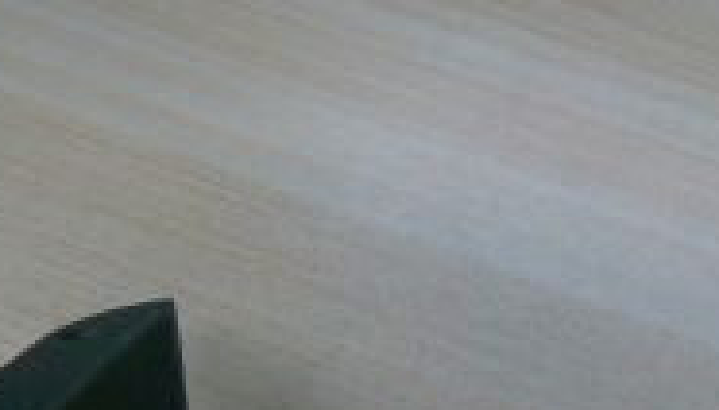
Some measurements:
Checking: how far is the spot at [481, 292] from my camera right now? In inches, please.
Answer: The spot at [481, 292] sits about 3.4 in away.
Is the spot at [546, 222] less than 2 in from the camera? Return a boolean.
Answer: false
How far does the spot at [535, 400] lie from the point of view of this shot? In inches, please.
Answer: Close to 3.1 in.
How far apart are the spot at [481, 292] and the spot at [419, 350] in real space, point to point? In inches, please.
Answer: Best guess: 0.3 in.
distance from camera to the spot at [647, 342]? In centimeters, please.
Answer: 7.9 cm, roughly.
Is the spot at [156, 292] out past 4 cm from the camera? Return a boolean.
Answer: true
